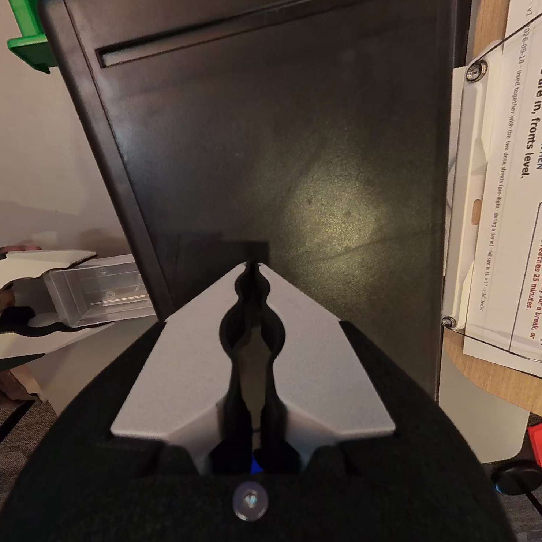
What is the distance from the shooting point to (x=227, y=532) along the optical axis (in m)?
0.042

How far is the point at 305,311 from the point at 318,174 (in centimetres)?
7.4

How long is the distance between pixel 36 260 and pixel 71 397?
11.44 inches

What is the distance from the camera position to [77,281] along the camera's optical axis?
0.921 feet

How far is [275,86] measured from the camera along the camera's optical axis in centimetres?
13.2

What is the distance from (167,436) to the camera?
0.193 ft

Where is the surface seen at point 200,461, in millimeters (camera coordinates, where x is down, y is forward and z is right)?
(47, 68, -18)

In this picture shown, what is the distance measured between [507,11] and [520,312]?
0.667 ft

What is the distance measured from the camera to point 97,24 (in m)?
0.118

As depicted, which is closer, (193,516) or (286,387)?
(193,516)

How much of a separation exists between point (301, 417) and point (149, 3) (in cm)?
15.3

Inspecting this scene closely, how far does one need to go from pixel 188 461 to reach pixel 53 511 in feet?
0.077

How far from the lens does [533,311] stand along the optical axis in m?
0.236

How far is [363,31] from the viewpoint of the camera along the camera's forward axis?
130 mm

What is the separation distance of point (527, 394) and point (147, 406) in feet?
1.065

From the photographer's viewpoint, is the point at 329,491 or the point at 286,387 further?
the point at 286,387

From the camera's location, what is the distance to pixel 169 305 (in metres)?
0.156

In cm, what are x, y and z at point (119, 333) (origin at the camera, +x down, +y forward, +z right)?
(8.9, 39.1, -21.2)

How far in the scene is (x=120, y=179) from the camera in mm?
135

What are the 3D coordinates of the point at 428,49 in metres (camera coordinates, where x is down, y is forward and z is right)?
(-0.090, 0.134, 0.064)
